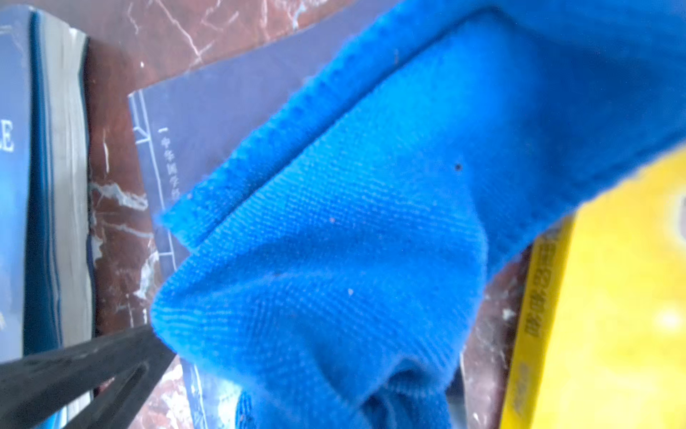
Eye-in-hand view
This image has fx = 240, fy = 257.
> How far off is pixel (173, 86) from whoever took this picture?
0.101 meters.
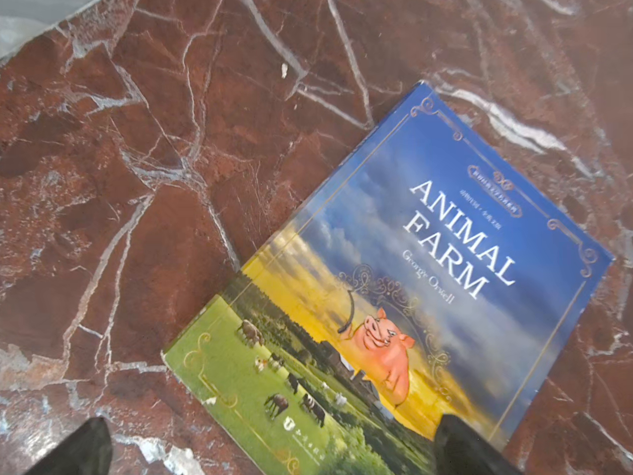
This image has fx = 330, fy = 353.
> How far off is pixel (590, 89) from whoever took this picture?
0.281 meters.
